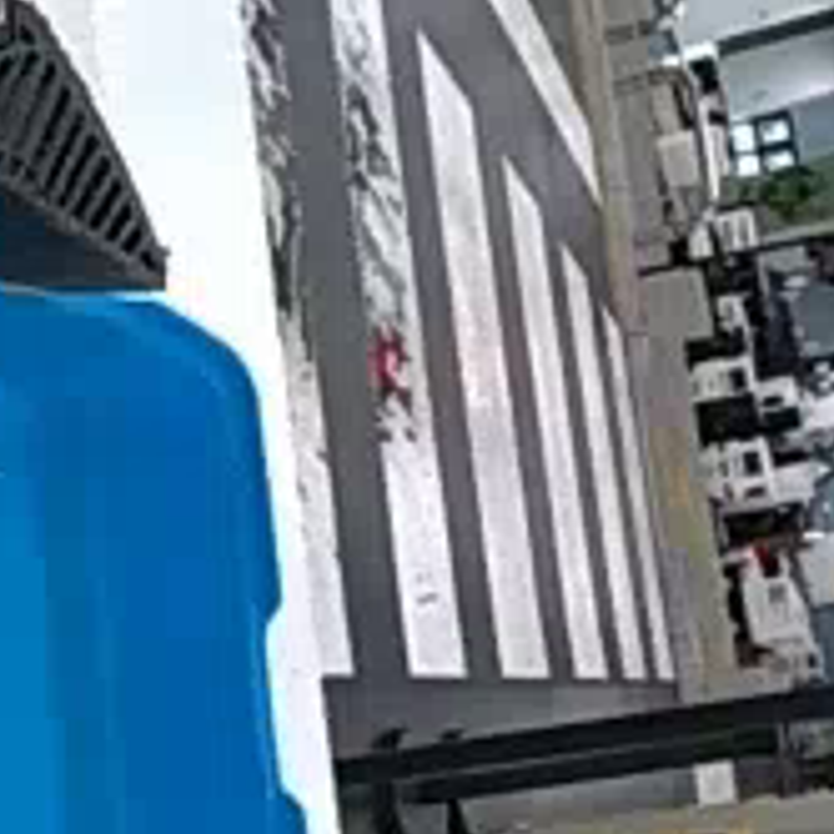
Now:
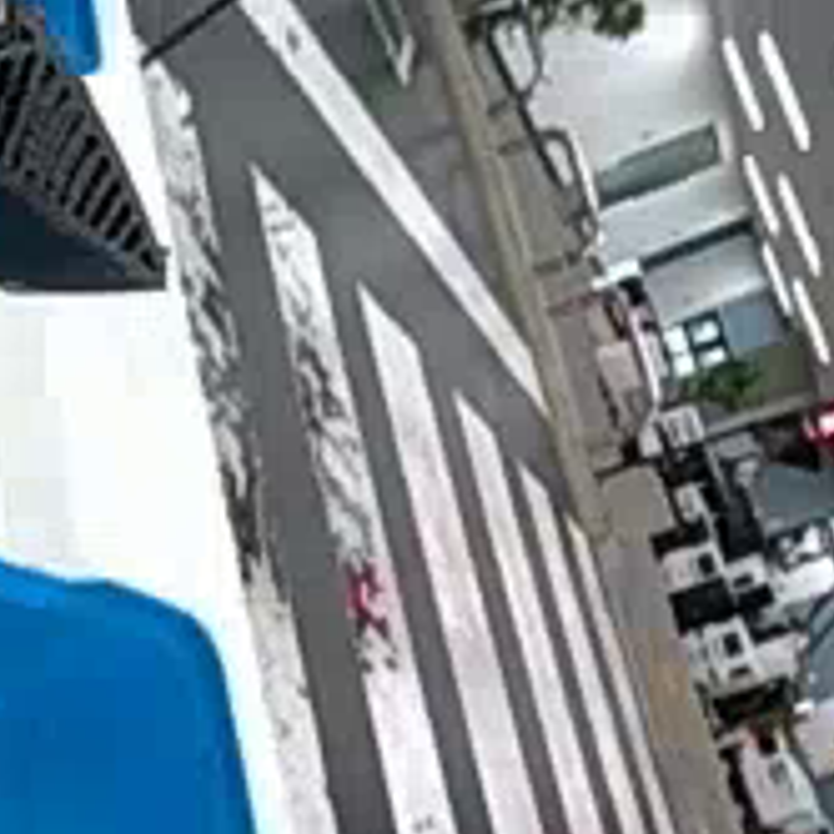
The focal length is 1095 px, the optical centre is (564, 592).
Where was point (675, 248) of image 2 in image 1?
[758, 34]
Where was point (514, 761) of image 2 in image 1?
[522, 548]
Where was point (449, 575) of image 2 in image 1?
[478, 352]
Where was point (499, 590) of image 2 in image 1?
[527, 374]
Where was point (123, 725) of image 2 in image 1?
[160, 451]
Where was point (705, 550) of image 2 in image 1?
[739, 363]
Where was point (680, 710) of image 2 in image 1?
[690, 519]
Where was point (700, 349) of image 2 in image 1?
[767, 150]
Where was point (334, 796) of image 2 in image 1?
[343, 561]
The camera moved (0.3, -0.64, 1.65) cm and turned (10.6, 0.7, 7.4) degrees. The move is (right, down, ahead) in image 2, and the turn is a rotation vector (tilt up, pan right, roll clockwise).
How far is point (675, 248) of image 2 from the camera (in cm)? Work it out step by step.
In image 1: (758, 34)
Lens distortion: small
Corrected for the turn = (758, 34) rotated by (-10.6, -0.7, -7.4) degrees = (675, 252)
Shift in y = 252 - 248 = 4 px, too small to triangulate
Estimated depth: about 766.7 cm
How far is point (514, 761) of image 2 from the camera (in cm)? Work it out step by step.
In image 1: (522, 548)
Lens distortion: small
Corrected for the turn = (522, 548) rotated by (-10.6, -0.7, -7.4) degrees = (516, 758)
Shift in y = 758 - 761 = -3 px, too small to triangulate
Estimated depth: about 386.7 cm
